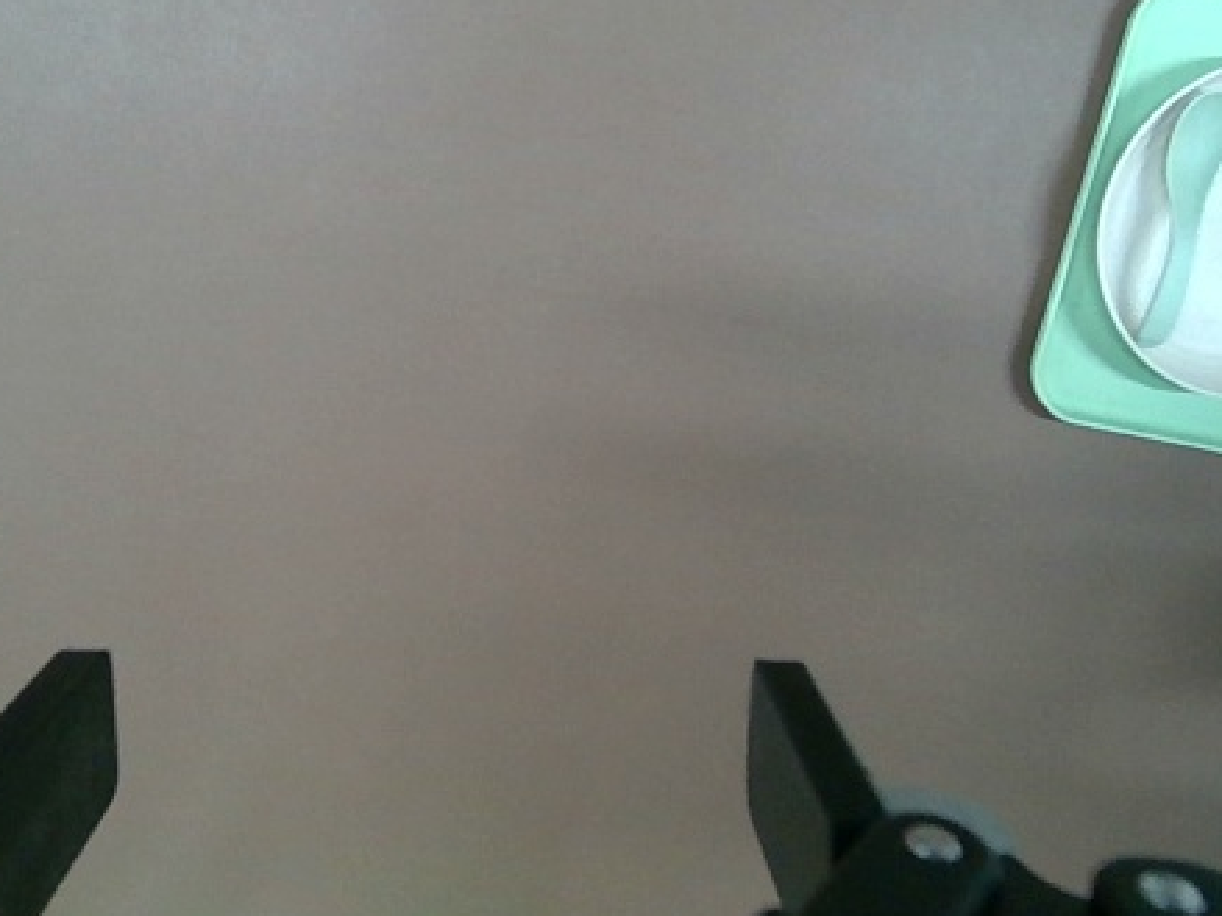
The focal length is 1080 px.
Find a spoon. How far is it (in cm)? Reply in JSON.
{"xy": [1201, 140], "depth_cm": 62.6}
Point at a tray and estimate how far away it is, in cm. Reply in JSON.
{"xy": [1195, 23], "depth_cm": 62.0}
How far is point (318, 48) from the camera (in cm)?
60.7
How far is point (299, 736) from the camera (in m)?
0.67
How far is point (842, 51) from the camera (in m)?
0.62
